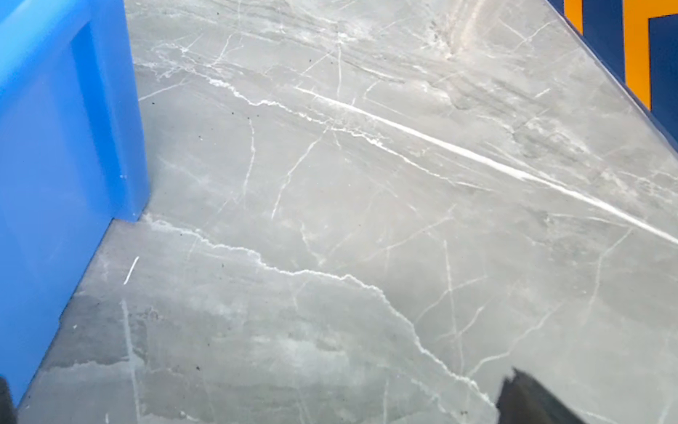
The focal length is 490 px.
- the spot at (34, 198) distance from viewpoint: 128 millimeters
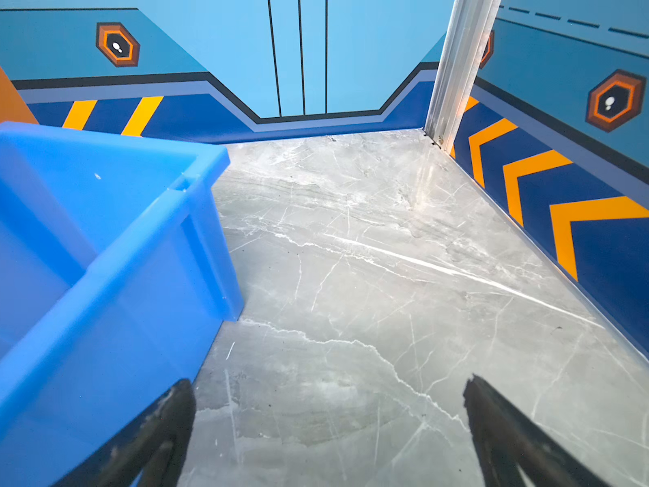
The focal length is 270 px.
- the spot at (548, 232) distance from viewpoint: 318 millimeters
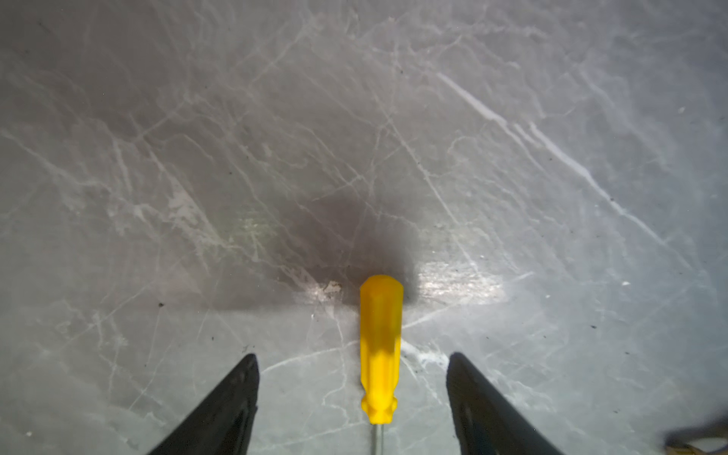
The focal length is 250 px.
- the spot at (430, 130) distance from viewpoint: 99 millimeters
